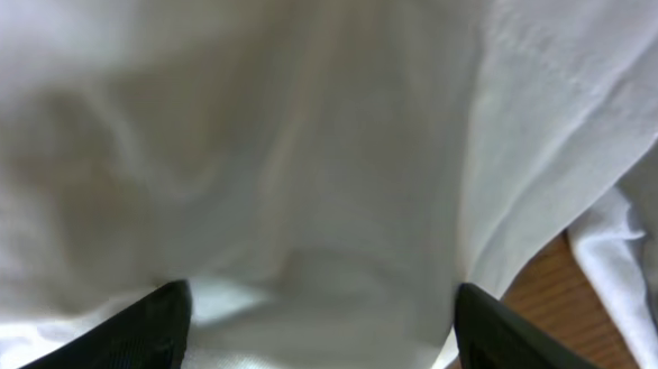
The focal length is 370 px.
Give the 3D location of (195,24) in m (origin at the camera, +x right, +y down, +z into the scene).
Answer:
(-0.030, -0.036, 0.080)

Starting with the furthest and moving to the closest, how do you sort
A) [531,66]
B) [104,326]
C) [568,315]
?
[568,315] > [531,66] > [104,326]

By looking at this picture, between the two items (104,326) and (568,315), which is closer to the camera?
(104,326)

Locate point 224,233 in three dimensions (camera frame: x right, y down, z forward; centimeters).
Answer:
(-2.6, 1.2, 9.0)

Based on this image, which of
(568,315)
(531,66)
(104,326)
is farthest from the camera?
(568,315)

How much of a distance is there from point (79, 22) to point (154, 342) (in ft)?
0.234

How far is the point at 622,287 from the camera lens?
114mm

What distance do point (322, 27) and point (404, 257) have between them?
0.062 metres

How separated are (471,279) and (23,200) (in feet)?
0.388

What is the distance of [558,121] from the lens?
9.2cm

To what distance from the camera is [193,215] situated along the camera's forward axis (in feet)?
0.291

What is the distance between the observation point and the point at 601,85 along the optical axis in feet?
0.290

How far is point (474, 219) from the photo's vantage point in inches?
3.89

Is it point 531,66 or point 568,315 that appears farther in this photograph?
point 568,315

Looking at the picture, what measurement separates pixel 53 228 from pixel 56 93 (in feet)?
0.108

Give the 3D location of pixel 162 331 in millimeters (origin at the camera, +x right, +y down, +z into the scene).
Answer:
(-37, 33, 80)

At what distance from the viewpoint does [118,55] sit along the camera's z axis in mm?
80

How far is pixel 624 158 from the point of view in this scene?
0.308 feet

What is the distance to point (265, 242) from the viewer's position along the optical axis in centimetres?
9.2

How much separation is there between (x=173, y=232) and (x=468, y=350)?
77 millimetres

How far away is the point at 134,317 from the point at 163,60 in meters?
0.056

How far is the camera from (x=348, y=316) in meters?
0.102

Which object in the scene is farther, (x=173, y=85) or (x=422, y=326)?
(x=422, y=326)
